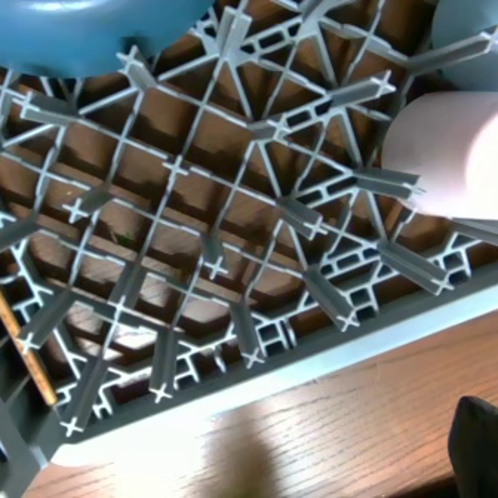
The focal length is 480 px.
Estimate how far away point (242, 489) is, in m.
0.382
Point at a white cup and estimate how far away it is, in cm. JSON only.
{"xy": [492, 147], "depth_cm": 21.6}
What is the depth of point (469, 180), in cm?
22.3
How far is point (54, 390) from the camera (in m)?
0.341
